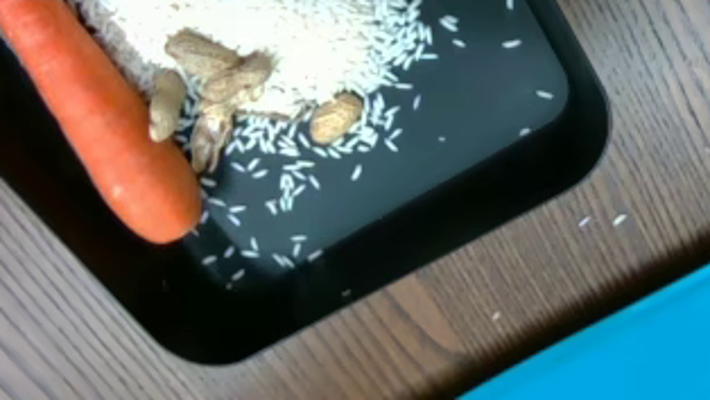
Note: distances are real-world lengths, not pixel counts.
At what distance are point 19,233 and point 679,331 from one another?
278 mm

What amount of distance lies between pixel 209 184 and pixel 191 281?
42mm

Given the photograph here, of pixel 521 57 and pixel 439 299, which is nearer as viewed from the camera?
pixel 521 57

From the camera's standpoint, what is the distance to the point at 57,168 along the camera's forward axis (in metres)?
0.291

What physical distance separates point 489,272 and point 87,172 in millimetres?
158

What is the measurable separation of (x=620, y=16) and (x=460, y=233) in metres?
0.097

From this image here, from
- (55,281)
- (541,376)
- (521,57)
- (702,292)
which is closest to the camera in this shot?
(521,57)

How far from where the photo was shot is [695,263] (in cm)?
28.0

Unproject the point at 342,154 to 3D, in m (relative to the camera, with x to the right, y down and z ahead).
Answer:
(-0.004, -0.017, 0.286)

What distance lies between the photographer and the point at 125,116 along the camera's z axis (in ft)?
0.896

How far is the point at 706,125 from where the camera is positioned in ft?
0.844

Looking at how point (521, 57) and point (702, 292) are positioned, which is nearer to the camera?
point (521, 57)

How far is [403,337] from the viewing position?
0.319 meters

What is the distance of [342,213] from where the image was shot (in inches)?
11.70

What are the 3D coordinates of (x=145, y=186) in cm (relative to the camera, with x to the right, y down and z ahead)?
(-7.2, -0.4, 27.6)

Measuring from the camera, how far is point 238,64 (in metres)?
0.268

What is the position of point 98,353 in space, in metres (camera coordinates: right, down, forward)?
(-0.112, 0.069, 0.350)

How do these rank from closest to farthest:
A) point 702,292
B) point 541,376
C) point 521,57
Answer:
1. point 521,57
2. point 702,292
3. point 541,376

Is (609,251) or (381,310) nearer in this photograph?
(609,251)

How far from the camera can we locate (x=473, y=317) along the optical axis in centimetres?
30.9

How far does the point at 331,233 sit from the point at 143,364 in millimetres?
114

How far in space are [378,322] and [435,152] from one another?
0.083 m

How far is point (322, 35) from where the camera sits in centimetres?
26.2
